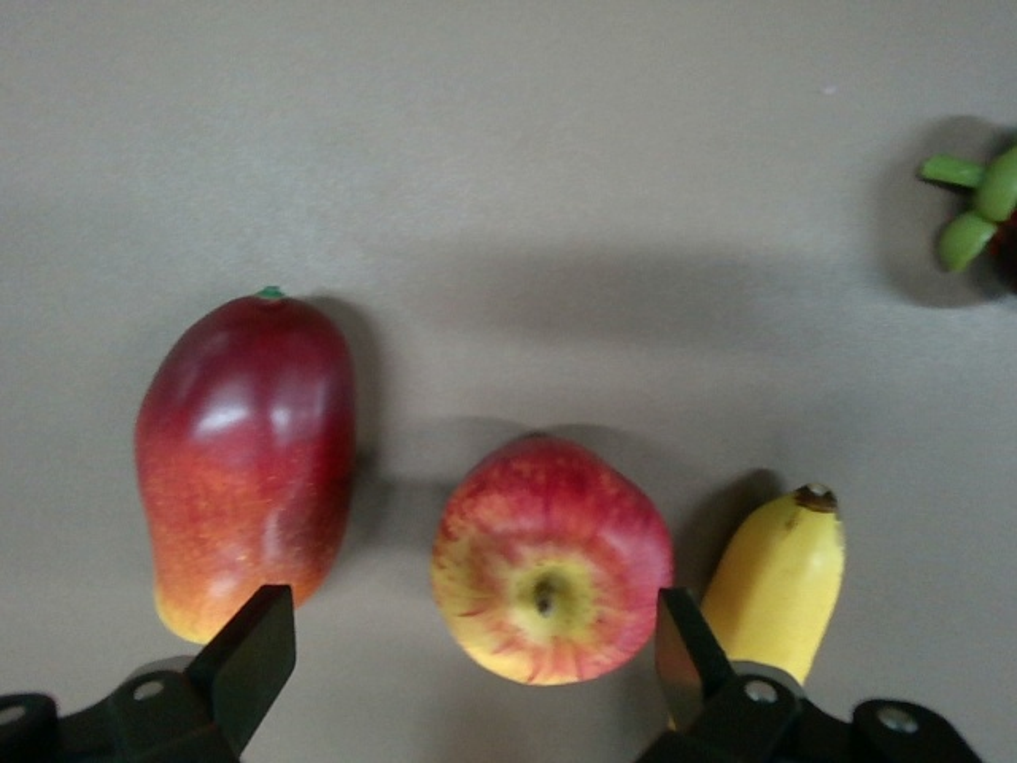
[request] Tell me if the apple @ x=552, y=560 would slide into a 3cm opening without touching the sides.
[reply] no
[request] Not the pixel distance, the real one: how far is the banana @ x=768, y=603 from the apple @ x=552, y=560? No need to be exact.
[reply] 8cm
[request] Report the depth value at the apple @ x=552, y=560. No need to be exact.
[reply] 17cm
